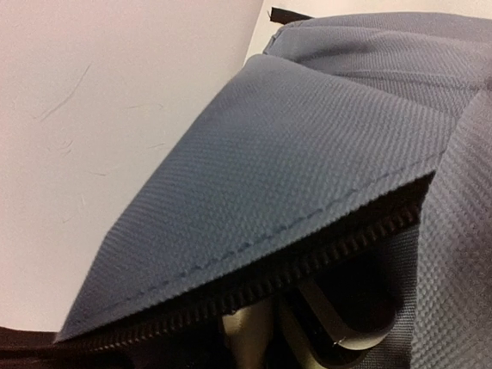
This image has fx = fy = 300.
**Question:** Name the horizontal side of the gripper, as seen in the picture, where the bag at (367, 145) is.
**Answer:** right

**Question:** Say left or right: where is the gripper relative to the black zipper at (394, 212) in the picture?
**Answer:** left

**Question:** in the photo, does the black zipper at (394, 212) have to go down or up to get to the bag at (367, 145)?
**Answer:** up

